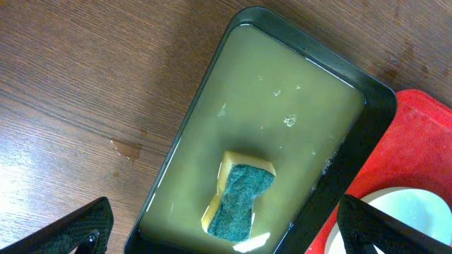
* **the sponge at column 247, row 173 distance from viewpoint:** 231 mm.
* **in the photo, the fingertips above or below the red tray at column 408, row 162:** Below.
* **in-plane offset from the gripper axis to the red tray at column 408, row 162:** 239 mm right; 100 mm down.
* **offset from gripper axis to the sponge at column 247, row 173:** 21 mm right; 71 mm down.
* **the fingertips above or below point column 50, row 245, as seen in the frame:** Above.
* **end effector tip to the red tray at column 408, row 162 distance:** 313 mm.
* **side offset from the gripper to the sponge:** 21 mm right.
